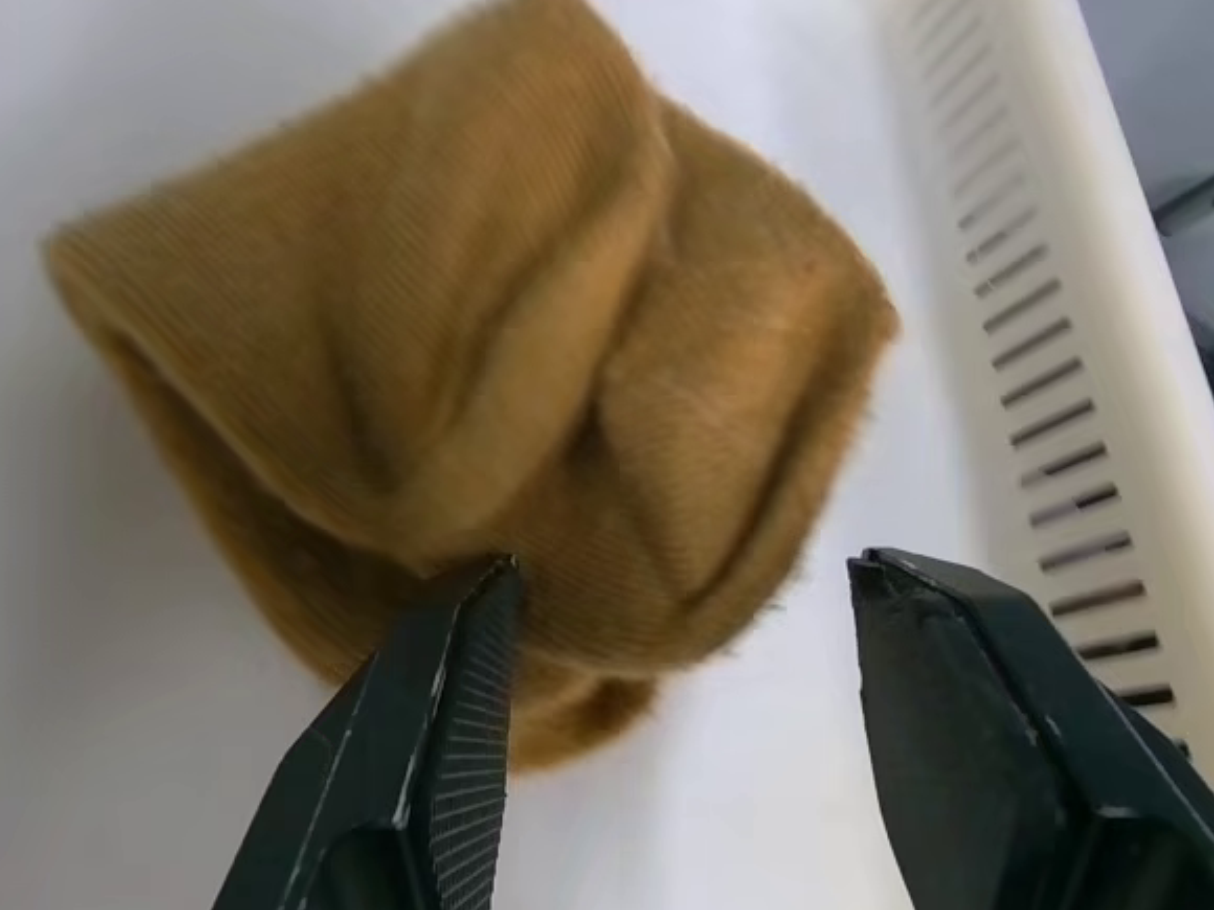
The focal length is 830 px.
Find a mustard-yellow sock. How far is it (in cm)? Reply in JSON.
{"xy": [495, 352], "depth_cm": 9.4}
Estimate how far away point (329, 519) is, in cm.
9.3
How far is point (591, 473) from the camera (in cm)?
9.9
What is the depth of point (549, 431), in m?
0.095
